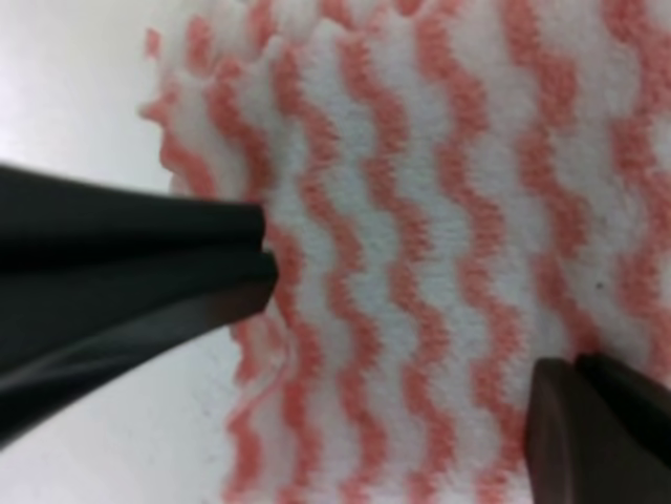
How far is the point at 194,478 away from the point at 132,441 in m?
0.023

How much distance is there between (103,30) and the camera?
155mm

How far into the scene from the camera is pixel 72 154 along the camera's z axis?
0.170 m

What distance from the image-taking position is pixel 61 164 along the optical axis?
0.172 metres

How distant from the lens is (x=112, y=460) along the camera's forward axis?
199 mm

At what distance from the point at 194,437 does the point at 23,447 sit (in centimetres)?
7.3

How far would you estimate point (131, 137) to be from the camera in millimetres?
160

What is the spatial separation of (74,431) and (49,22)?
0.120m

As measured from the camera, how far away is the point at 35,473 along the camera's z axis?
0.712 ft

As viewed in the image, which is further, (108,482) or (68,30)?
(108,482)

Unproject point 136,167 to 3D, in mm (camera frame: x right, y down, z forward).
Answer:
(-47, -26, 162)

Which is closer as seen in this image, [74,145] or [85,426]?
[74,145]

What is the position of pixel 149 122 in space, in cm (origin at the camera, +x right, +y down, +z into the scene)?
(-4.3, -3.6, 15.6)

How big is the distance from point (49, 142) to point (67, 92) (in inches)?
0.60

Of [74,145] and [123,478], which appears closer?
[74,145]

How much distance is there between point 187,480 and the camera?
0.188 meters

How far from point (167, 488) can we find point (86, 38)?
0.127 metres

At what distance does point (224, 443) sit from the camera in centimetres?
17.6

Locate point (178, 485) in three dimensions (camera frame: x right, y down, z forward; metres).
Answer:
(-0.043, 0.063, 0.190)

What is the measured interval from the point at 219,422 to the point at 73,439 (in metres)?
0.059

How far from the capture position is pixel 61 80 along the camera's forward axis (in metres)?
0.164
